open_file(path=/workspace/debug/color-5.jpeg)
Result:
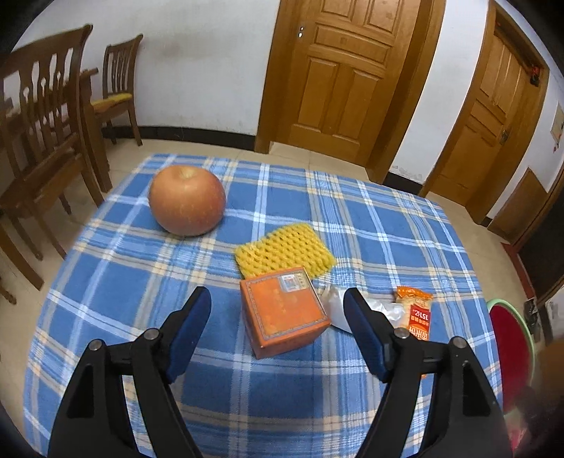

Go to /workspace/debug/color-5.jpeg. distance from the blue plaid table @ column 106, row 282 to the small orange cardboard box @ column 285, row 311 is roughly 16.8 cm
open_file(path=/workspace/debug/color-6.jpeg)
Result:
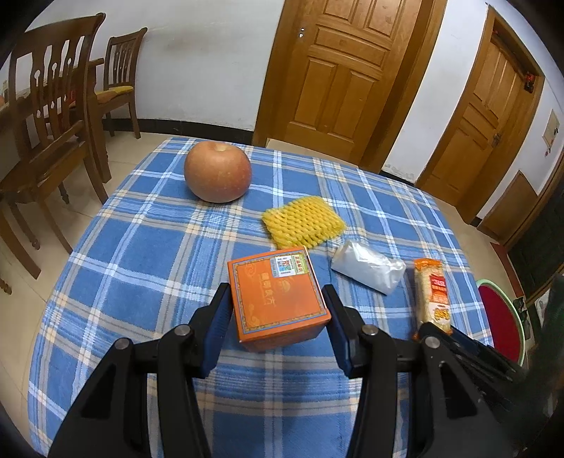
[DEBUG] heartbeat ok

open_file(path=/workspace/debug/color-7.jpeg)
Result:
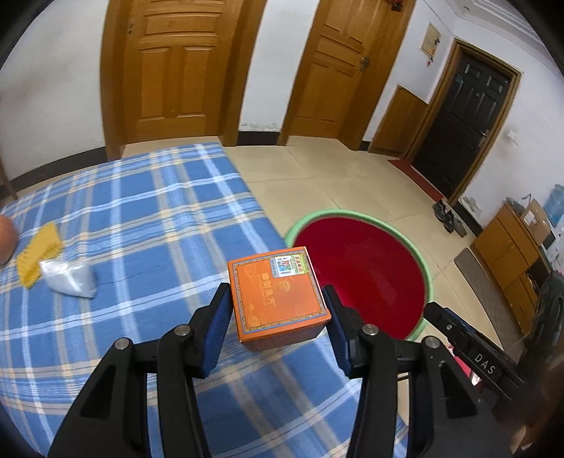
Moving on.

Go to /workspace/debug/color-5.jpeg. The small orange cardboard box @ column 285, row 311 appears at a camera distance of 11.9 cm.
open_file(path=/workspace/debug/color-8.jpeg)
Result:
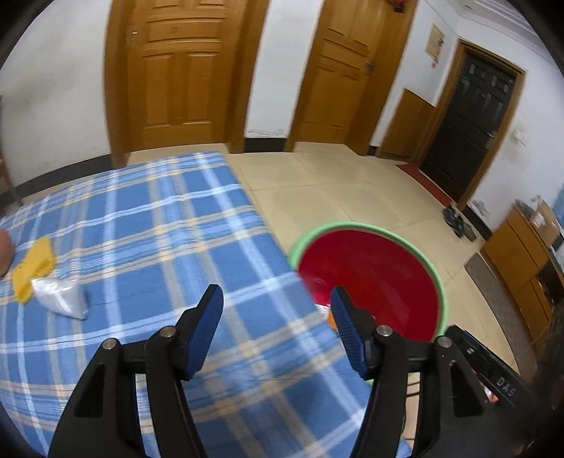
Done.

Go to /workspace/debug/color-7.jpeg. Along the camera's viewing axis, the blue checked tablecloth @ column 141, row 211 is 22.7 cm out.
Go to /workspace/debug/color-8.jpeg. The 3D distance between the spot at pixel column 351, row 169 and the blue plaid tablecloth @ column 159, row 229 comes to 179.2 cm.
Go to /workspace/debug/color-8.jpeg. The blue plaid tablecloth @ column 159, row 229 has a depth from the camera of 21.7 cm.
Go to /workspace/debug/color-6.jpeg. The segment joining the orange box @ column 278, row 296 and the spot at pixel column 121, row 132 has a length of 213.3 cm.
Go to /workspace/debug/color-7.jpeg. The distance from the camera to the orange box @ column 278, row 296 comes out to 10.0 cm.
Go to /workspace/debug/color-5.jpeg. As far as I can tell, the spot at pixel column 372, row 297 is 19.0 cm from the camera.
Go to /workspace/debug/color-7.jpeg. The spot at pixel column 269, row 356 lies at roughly 16.0 cm from the camera.
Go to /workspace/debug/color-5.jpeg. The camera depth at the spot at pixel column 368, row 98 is 123.8 cm.
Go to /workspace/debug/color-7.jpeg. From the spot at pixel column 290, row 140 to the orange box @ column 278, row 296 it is 194.5 cm.
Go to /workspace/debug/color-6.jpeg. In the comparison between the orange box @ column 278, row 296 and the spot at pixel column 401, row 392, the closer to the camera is the orange box @ column 278, row 296.
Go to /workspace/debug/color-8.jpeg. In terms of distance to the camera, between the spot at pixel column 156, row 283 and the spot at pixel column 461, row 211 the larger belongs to the spot at pixel column 461, row 211.
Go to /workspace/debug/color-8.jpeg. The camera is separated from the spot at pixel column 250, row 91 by 120.3 cm.
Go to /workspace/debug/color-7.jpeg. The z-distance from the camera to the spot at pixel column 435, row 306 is 16.1 cm.
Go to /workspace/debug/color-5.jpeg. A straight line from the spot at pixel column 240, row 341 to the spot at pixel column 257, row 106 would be 141.3 cm long.
